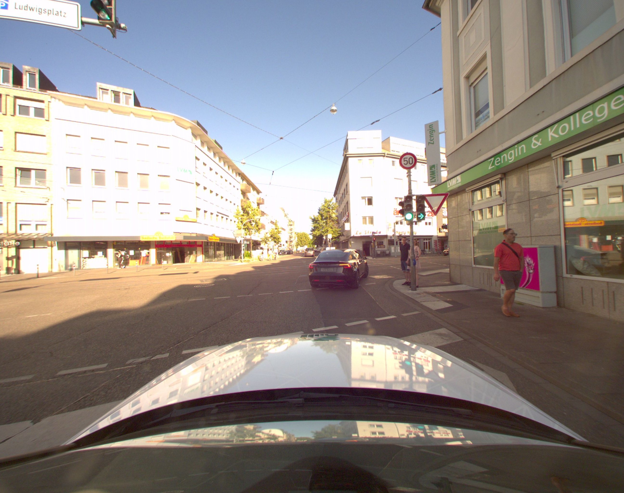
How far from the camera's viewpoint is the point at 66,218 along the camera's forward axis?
71.9 feet

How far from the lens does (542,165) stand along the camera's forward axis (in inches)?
206

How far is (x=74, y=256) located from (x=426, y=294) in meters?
30.3

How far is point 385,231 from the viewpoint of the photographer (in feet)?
121

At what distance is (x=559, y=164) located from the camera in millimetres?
4872

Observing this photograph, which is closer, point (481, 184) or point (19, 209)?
point (481, 184)

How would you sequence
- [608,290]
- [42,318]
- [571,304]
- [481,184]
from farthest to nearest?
[481,184], [42,318], [571,304], [608,290]

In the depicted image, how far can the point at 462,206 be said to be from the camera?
8129mm

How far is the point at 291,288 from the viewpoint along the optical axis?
8.71 metres

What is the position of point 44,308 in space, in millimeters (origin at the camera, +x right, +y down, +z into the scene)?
(-7371, 1707, 6341)

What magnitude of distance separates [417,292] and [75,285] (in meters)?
15.0

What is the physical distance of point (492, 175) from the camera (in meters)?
6.58

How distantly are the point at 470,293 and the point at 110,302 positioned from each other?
10395 mm

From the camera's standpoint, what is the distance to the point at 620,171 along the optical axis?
3.90m

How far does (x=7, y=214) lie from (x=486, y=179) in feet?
139

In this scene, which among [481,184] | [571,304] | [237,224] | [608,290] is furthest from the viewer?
[237,224]

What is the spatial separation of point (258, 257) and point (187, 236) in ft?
45.1

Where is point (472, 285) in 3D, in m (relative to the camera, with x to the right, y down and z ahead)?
(5.13, 1.32, 7.67)

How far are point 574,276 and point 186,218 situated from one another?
29.6 m

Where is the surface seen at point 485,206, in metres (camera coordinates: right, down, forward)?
(5.13, -1.16, 7.05)

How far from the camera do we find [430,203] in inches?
304

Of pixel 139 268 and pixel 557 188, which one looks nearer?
pixel 557 188

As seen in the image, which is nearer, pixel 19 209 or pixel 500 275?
pixel 500 275
